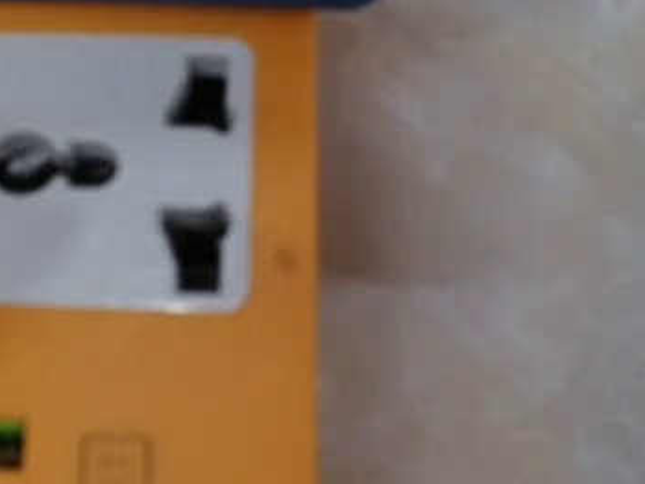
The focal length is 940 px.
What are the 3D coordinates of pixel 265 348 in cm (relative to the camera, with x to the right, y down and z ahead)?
(-0.6, 1.1, 9.6)

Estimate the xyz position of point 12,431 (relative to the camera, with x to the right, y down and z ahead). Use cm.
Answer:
(-3.2, 1.9, 9.3)

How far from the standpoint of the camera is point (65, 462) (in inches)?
3.55

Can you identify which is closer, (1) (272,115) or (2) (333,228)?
(1) (272,115)

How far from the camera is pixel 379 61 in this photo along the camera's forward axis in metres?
0.147

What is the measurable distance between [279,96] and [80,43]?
0.080ft

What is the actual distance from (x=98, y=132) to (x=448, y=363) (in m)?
0.058

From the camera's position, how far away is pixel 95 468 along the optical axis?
0.090 metres

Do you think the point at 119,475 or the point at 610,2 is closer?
the point at 119,475

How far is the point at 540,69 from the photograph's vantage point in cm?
14.9

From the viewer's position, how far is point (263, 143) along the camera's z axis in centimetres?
10.5

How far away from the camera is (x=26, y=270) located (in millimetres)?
97

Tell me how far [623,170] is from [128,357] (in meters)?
0.086

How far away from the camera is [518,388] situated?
13.0cm

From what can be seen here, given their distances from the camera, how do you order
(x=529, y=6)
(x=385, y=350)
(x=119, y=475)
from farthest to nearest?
1. (x=529, y=6)
2. (x=385, y=350)
3. (x=119, y=475)

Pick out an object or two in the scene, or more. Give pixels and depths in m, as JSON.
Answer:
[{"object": "orange strip", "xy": [121, 422], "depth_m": 0.092}]

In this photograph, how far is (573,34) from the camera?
0.152 metres
